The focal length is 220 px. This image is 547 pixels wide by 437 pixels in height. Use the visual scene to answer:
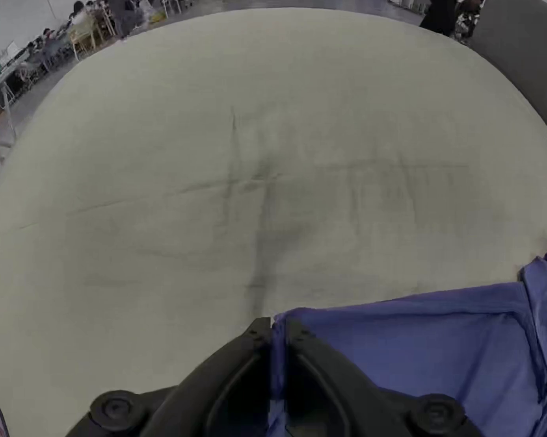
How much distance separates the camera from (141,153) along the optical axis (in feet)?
0.875

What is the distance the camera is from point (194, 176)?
24.1 cm

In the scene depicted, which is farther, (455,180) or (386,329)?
(455,180)

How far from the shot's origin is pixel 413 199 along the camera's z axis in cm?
21.9

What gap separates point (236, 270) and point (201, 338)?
6.8 centimetres

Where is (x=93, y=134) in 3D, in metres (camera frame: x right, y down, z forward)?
(-0.327, -0.156, 0.305)

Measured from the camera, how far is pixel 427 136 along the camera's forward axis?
26.5cm

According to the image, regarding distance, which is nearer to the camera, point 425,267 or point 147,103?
point 425,267

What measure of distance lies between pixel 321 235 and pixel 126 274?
0.656 feet

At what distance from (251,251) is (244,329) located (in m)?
0.069

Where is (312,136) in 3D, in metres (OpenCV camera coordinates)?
(0.048, -0.101, 0.262)

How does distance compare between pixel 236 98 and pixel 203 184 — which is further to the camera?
pixel 236 98

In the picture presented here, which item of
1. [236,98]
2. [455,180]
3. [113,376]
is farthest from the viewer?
[236,98]

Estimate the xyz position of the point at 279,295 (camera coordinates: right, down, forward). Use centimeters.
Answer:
(0.5, 6.5, 18.2)

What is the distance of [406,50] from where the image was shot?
0.428 metres

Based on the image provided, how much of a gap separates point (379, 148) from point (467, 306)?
0.680ft

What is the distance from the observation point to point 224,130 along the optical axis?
27.3 cm

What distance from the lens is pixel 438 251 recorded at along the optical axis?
0.627 feet

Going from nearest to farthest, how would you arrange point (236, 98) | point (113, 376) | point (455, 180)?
point (113, 376)
point (455, 180)
point (236, 98)

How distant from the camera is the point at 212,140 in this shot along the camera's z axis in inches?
10.49

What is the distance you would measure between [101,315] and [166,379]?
96 mm

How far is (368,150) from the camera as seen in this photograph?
0.823 feet

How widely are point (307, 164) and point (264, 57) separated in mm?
299
